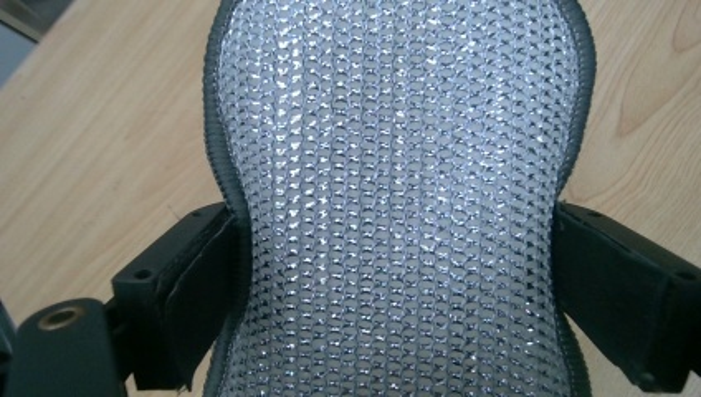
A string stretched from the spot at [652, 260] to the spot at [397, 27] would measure 2.7 in.
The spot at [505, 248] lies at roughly 3.1 in from the camera.
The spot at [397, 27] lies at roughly 3.2 in from the camera.
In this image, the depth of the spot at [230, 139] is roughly 3.2 in.
